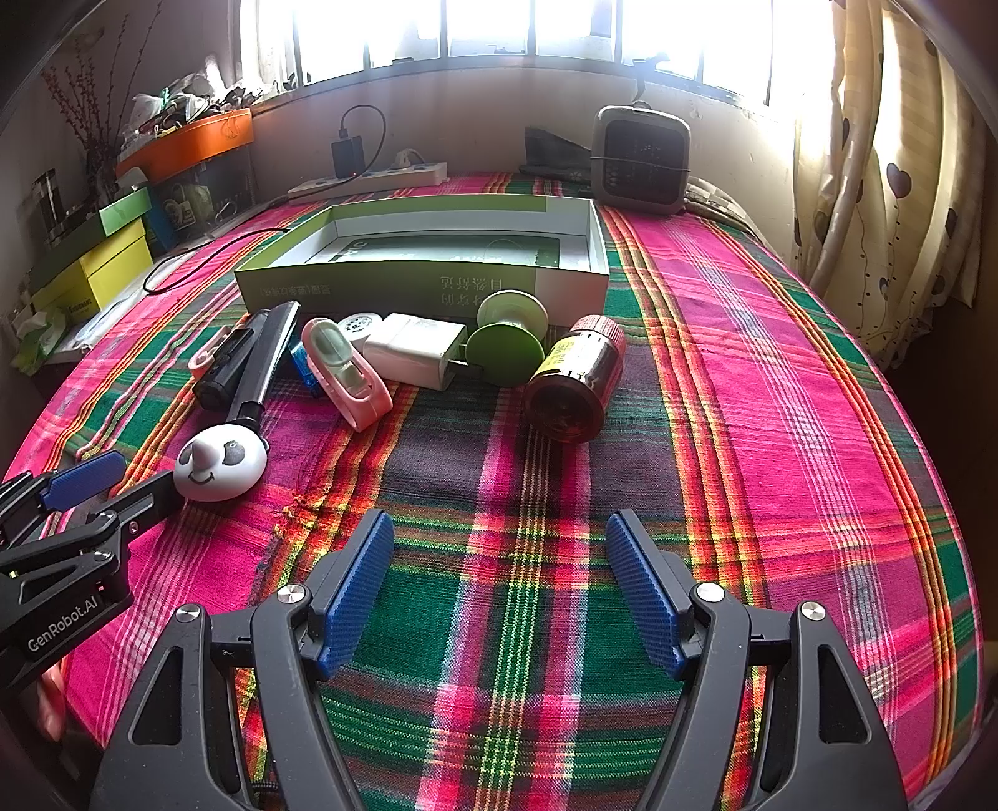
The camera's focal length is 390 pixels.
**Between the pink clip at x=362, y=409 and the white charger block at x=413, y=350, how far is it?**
Roughly 1.4 inches in a straight line.

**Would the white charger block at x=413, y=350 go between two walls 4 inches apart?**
yes

